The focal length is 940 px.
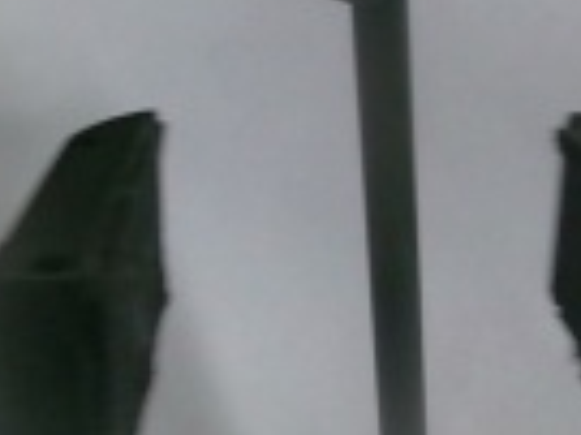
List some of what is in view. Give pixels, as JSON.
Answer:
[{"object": "thin black stick", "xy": [389, 325]}]

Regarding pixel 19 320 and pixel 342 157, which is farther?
pixel 342 157

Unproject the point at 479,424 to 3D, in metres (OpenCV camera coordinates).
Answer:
(0.039, 0.043, 0.201)

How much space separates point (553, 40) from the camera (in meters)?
0.30

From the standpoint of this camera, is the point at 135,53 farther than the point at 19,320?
Yes

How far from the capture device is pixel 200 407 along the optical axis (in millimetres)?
214

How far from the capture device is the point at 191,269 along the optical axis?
0.24 m

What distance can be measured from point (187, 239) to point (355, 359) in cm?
6.2

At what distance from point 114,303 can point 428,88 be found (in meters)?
0.23

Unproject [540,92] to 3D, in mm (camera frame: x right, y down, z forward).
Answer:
(74, -37, 278)

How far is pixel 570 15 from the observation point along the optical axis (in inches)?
12.02

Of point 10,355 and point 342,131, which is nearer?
point 10,355

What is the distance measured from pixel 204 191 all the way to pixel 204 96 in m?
0.05

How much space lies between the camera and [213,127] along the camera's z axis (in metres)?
0.29

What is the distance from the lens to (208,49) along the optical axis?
0.32 meters

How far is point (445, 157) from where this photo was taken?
0.26 meters

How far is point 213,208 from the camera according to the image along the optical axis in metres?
0.26
